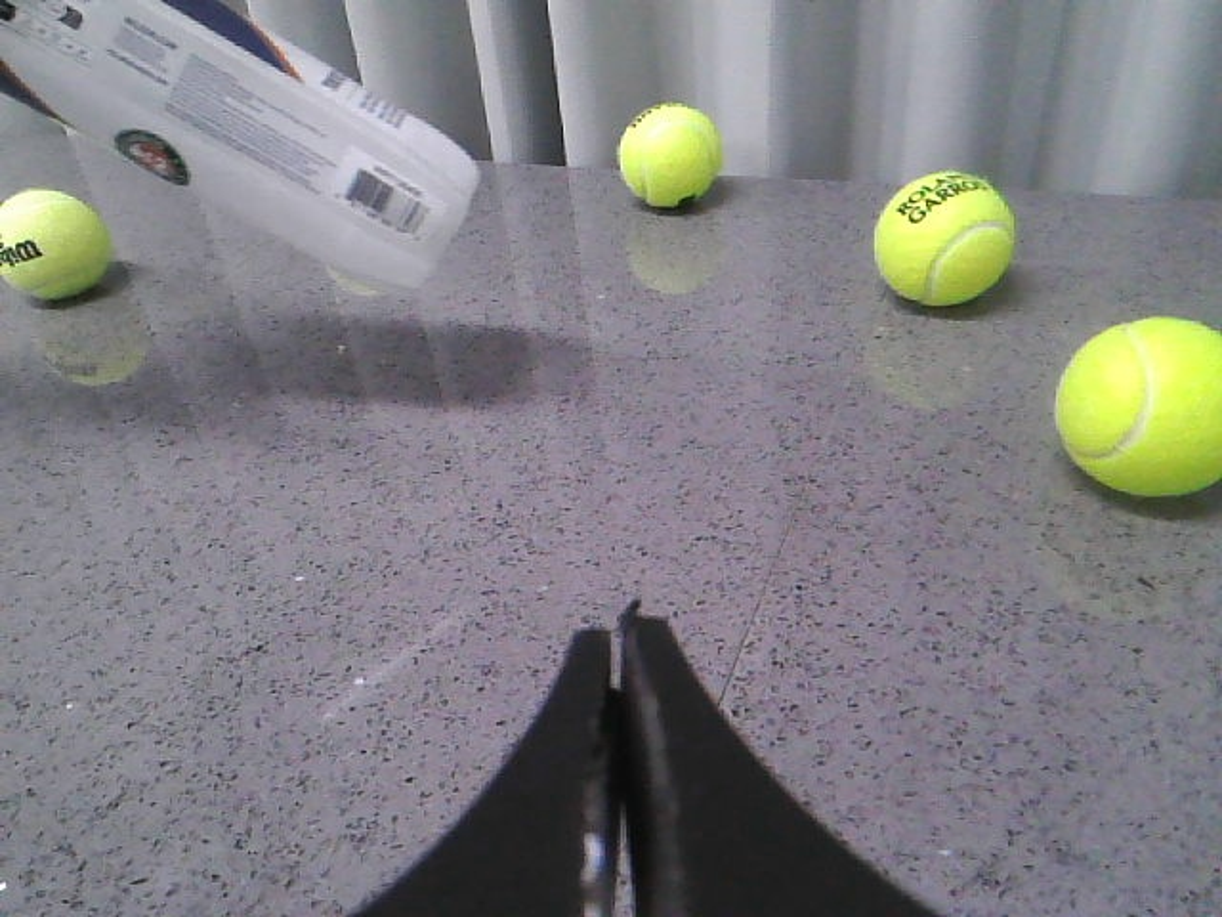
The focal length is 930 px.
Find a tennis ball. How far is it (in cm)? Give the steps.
Location: (944, 234)
Opposite edges: (875, 238), (1014, 238)
Apparent size = 1014 - 875 = 139 px
Real size ≈ 6.4 cm
Depth = focal length × real size / apparent size = 930 × 6.4 / 139 = 42.8 cm
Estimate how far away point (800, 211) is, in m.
0.596
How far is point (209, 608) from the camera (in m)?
0.347
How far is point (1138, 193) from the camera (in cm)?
57.2
